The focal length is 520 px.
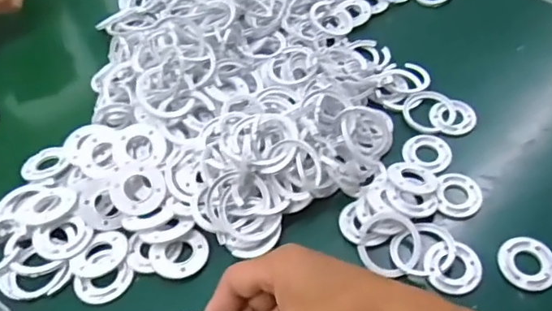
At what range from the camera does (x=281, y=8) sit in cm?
56.7

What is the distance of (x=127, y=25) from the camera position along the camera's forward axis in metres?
0.626

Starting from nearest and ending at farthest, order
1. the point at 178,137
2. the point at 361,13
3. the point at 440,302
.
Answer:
the point at 440,302 → the point at 178,137 → the point at 361,13

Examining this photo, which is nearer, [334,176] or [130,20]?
[334,176]

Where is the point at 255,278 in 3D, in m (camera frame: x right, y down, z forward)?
(-0.012, 0.075, 0.323)

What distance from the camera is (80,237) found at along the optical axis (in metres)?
0.445

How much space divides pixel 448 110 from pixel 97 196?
1.083 feet

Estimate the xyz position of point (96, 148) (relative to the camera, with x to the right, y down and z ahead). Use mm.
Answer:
(-154, -7, 472)

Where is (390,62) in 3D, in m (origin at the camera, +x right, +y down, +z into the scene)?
(0.121, -0.099, 0.536)

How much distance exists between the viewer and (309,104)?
0.439m

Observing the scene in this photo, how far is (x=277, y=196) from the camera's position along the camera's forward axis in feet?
1.422

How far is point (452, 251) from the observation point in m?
0.400

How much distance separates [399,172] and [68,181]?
29.5 centimetres

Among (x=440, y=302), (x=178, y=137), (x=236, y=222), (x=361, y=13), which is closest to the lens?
(x=440, y=302)

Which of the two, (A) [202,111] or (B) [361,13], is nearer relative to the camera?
(A) [202,111]

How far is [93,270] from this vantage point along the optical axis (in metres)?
0.430

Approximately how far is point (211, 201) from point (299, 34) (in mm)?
225

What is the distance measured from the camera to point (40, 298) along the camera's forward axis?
1.404ft

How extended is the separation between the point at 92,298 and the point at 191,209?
0.320 ft

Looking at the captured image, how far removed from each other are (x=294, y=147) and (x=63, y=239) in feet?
0.672

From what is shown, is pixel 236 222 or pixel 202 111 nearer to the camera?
pixel 236 222

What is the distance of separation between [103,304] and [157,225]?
0.070 m

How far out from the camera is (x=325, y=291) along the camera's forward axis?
301 mm
